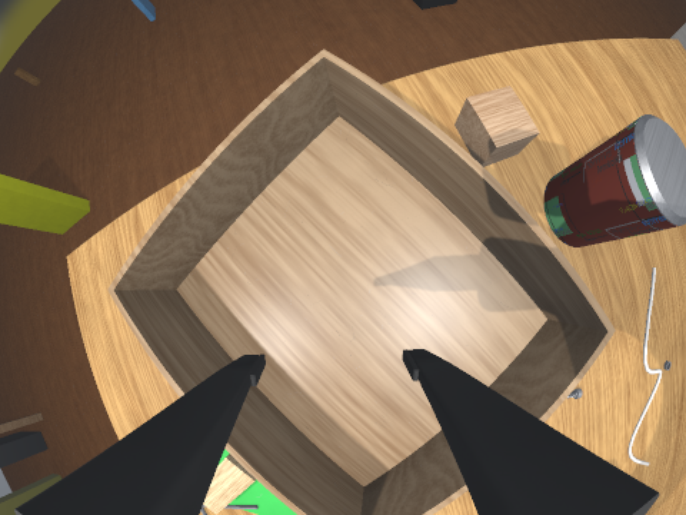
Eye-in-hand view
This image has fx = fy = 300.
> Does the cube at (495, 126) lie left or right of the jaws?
right
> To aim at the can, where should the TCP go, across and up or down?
162 mm to the right; 77 mm up
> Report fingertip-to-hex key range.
255 mm
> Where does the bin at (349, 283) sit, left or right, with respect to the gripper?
right
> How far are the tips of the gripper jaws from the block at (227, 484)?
197 mm
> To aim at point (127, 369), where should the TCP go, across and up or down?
212 mm to the left; 99 mm down
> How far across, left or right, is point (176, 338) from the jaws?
111 mm to the left
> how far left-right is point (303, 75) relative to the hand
17 mm to the left
